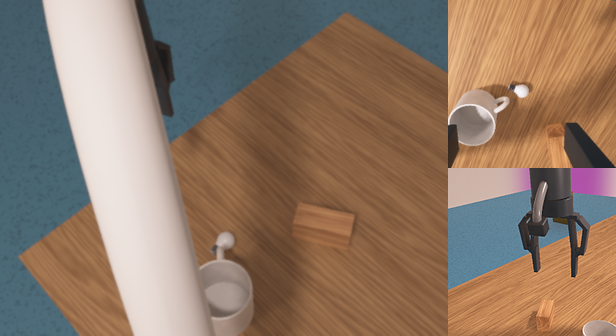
**Question:** Let me know the depth of the mug near (x=475, y=117). In metres, please. Just the number.
**Answer:** 0.424

**Question:** dist the spot at pixel (x=593, y=107) to the mug near (x=475, y=117)? In metres, please. Just the number.
**Answer:** 0.275

**Question:** How far from the camera would you say the block near (x=557, y=147) is? In metres, please. Just the number.
**Answer:** 0.414

**Question:** Not the pixel distance, the real one: how far is the bulb near (x=519, y=90) from the block near (x=557, y=147)? In metres, please. Just the number.
**Answer:** 0.150

**Question:** Taking depth into account, what's the distance between the spot at pixel (x=522, y=69) and the spot at pixel (x=611, y=108)? In metres, please. Just the number.
**Answer:** 0.227

**Question:** Where along the depth axis is the bulb near (x=519, y=90), counting from the camera? In metres, please. Just the number.
**Answer:** 0.393

